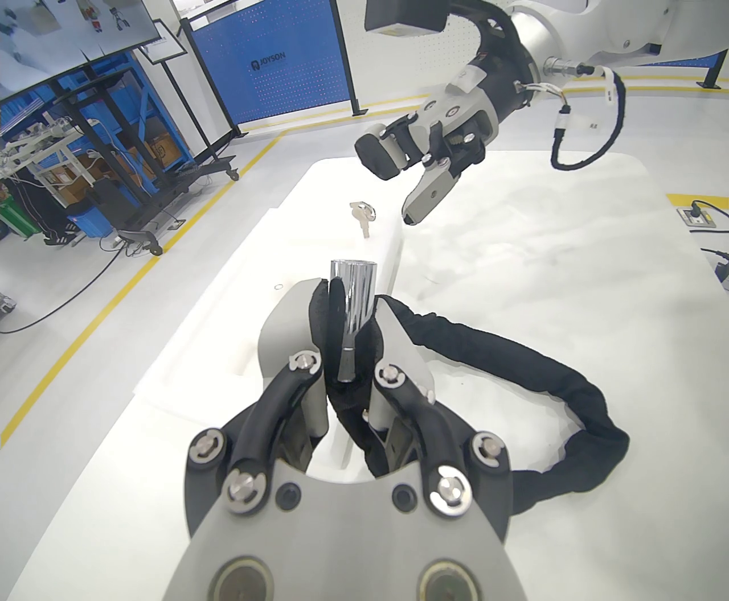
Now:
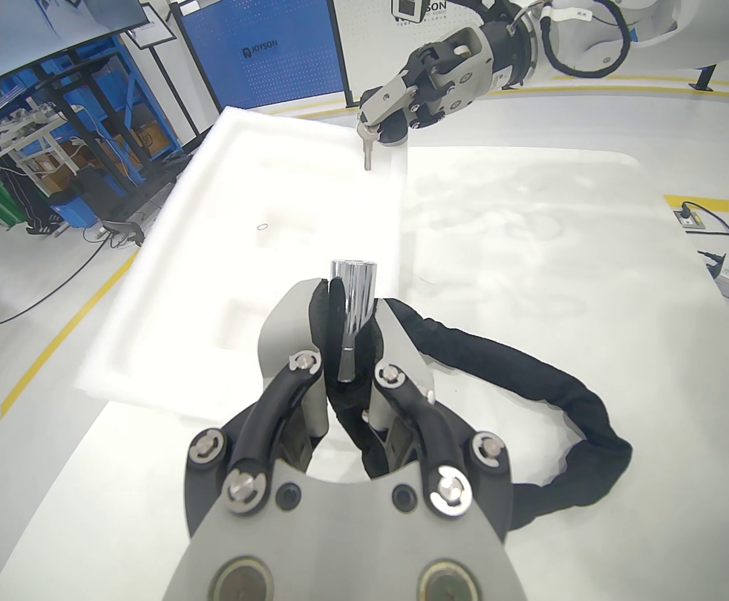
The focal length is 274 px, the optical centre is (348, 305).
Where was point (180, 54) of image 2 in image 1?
[191, 68]
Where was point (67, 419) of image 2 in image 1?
[84, 422]
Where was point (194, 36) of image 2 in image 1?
[204, 50]
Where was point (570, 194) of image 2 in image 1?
[572, 196]
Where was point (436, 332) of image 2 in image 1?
[440, 327]
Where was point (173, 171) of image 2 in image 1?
[185, 181]
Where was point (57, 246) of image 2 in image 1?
[73, 255]
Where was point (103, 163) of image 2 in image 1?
[119, 174]
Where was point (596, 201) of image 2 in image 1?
[598, 201]
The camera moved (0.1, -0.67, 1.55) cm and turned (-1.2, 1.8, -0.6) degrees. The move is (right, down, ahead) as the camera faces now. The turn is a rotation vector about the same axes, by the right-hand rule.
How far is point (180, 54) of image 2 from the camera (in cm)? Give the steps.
Match in image 1: (191, 68)
Lens distortion: too large to triangulate
Depth ≈ 252.1 cm
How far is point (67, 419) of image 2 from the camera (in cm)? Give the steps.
Match in image 1: (84, 422)
Lens distortion: too large to triangulate
Depth ≈ 102.5 cm
